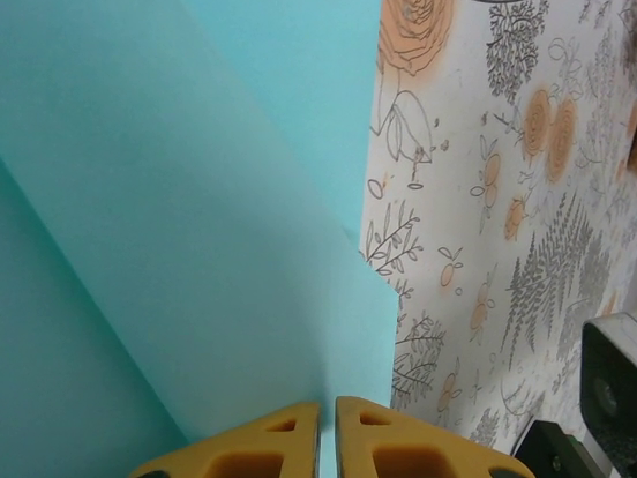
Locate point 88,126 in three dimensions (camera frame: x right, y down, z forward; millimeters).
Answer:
(-29, -14, 58)

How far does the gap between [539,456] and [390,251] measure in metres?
0.098

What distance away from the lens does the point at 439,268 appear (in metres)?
0.149

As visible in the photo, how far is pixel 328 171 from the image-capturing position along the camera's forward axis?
0.094 meters

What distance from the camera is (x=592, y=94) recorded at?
0.792 feet

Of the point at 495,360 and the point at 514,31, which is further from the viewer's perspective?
the point at 495,360

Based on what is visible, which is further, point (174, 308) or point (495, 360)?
point (495, 360)

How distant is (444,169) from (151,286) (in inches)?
3.81

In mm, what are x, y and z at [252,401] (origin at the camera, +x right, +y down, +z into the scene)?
(-12, 30, 83)

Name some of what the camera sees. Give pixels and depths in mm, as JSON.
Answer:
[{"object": "light-blue paper", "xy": [185, 206], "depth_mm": 68}, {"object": "floral tabletop", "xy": [496, 206], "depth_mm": 174}]

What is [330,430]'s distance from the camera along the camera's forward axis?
0.088m

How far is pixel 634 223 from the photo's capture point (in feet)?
1.576

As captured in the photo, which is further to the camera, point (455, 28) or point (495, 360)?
point (495, 360)

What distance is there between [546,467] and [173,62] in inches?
6.58

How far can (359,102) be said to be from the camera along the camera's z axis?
9.8 cm

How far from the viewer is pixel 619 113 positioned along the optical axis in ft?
0.987

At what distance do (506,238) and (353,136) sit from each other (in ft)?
0.388

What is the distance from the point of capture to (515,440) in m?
0.294
